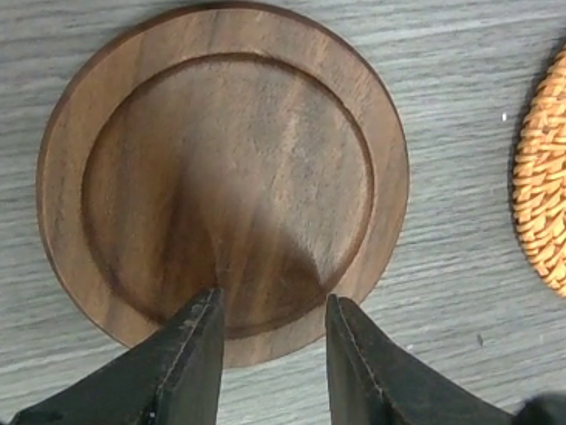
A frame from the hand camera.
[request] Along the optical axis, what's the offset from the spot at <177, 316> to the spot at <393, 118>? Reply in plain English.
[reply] The front-to-back separation from the spot at <177, 316> back to the spot at <393, 118> is 0.023m.
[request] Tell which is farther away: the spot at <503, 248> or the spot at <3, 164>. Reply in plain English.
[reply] Comparing the spot at <3, 164> and the spot at <503, 248>, the more distant object is the spot at <503, 248>.
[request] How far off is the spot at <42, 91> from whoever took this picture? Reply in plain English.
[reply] The photo places the spot at <42, 91> at a depth of 0.132m.
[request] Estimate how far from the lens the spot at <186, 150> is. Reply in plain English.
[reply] The spot at <186, 150> has a depth from the camera of 0.137m.
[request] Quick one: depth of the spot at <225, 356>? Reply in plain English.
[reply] The spot at <225, 356> sits 0.156m from the camera.
